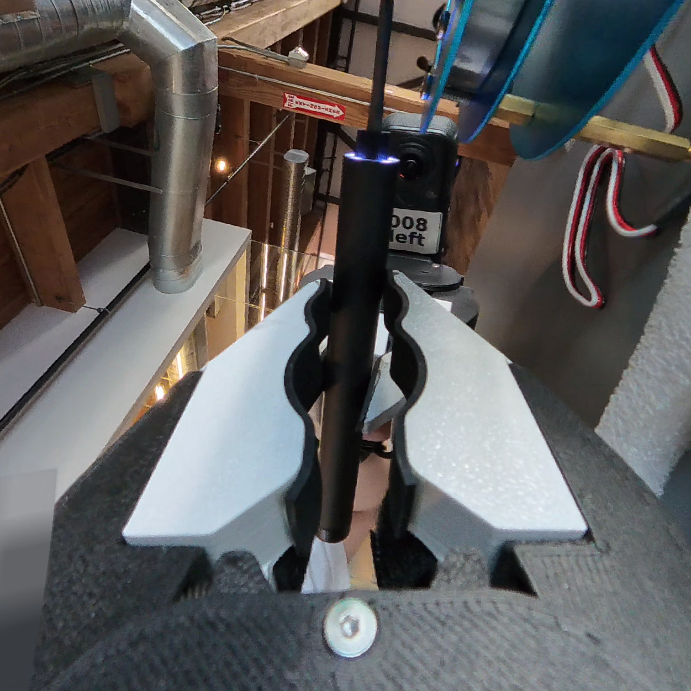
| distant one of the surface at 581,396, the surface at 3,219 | The surface at 3,219 |
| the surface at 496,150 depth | 3.1 metres |
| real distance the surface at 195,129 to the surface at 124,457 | 2.9 metres |
